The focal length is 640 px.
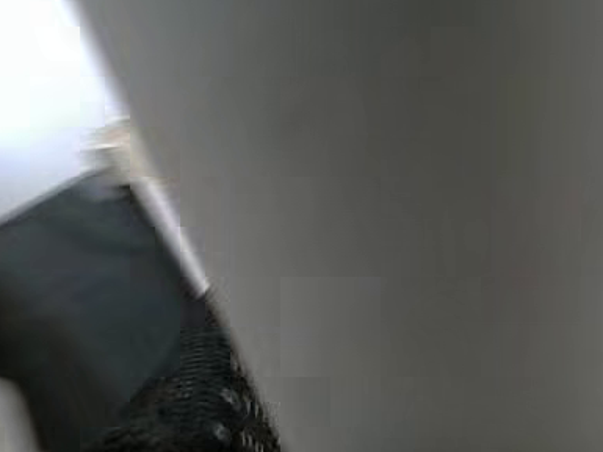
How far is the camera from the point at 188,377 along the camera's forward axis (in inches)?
2.67

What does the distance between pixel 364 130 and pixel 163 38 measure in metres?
0.018

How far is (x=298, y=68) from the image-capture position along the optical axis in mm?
50

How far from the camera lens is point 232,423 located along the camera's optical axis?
0.064m

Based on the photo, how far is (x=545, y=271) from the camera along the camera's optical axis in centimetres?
5.4

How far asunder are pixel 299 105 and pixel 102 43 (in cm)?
1.9

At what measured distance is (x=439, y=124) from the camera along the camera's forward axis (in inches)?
1.96

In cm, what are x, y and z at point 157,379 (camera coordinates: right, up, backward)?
(-1.5, -1.6, -7.0)

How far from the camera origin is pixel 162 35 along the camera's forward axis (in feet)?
0.175

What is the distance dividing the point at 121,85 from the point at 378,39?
0.025m

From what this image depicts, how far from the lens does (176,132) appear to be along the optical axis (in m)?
0.057

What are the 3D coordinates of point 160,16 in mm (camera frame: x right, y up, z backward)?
(-11, 17, -53)

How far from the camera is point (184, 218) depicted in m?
0.065

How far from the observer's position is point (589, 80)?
4.9cm

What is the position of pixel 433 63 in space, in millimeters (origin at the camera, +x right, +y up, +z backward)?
(10, 13, -48)

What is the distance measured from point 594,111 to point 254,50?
0.028 m
